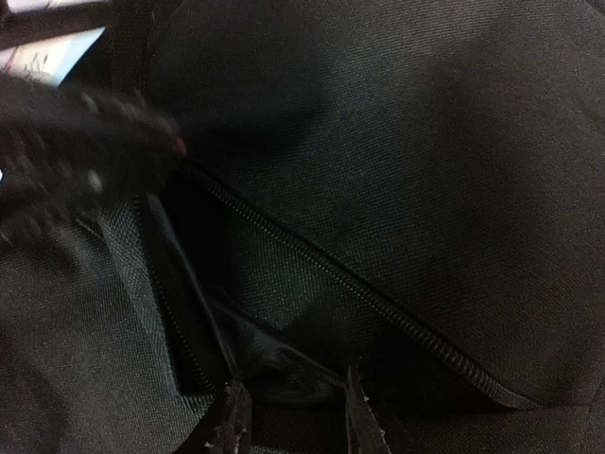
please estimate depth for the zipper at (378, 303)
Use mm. 106 millimeters
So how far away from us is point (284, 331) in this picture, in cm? 10.9 centimeters
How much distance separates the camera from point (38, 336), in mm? 107 millimeters
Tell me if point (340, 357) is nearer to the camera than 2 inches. no
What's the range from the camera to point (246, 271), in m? 0.113 meters
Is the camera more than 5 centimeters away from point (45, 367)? yes
